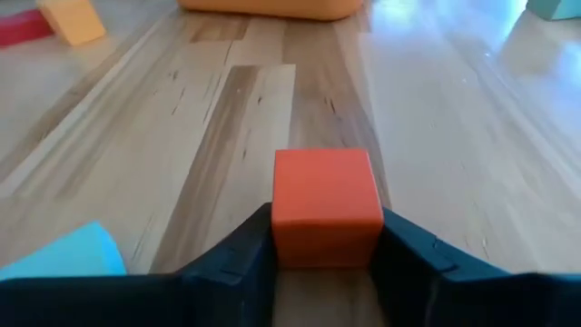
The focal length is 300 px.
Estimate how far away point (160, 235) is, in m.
0.11
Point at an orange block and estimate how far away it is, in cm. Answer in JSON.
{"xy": [328, 216], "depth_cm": 8.2}
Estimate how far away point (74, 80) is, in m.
0.20
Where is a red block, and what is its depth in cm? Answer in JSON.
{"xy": [24, 26], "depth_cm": 24.3}
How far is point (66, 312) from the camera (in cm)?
3.6
